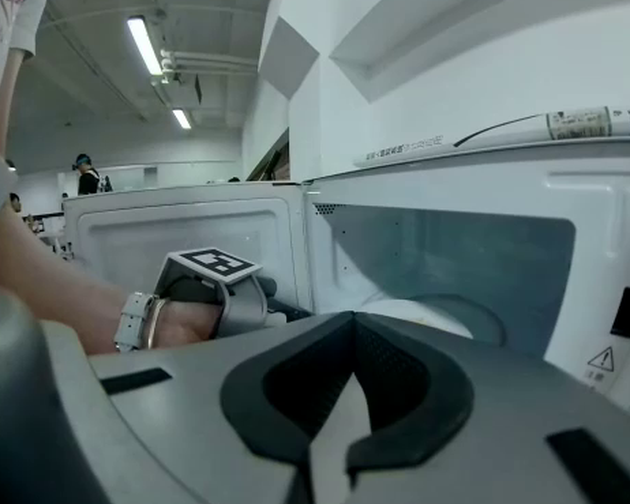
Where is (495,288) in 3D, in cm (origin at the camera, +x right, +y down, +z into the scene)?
(30.2, 7.6, 27.2)

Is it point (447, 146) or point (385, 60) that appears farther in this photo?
point (385, 60)

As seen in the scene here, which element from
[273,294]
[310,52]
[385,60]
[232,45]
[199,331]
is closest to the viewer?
[199,331]

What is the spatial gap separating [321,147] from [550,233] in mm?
590

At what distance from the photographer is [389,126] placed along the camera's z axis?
0.52 metres

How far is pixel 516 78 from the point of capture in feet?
0.57

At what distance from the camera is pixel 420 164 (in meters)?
0.11

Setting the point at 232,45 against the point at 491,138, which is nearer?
the point at 491,138

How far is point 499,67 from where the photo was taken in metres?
0.19

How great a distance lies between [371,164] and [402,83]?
513mm

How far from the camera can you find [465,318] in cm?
24.8

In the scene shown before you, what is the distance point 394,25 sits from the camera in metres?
0.32

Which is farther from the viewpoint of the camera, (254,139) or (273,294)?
(254,139)

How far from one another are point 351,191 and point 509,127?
140 millimetres

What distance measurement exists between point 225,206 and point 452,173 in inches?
10.01

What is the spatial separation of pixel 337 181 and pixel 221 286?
0.15 metres

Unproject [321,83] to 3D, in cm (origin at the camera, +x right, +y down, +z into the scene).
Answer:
(-0.4, -51.9, 51.8)

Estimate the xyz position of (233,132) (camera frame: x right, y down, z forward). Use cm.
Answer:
(-230.4, -306.6, 493.8)

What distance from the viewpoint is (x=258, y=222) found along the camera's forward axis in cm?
28.5

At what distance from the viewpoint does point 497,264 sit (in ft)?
0.87

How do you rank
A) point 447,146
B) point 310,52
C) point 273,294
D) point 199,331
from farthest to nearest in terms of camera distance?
point 310,52, point 273,294, point 199,331, point 447,146

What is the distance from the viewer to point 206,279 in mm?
162

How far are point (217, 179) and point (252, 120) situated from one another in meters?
3.11
